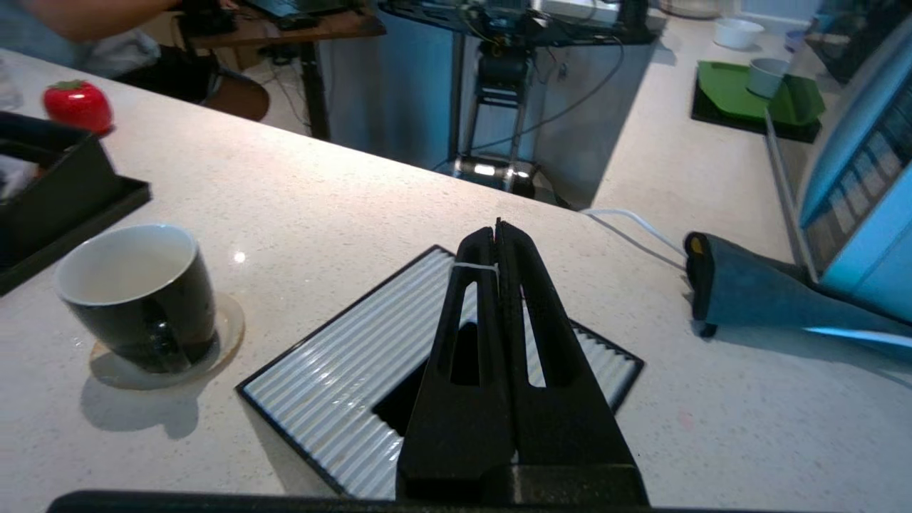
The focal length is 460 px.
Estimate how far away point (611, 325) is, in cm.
43.1
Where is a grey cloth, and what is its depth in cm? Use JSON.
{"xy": [105, 58], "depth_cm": 122.3}
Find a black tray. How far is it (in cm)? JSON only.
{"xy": [134, 197], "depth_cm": 53.1}
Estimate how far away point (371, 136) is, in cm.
202.7
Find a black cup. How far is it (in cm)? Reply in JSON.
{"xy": [131, 278], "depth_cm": 36.0}
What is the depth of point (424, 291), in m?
0.245
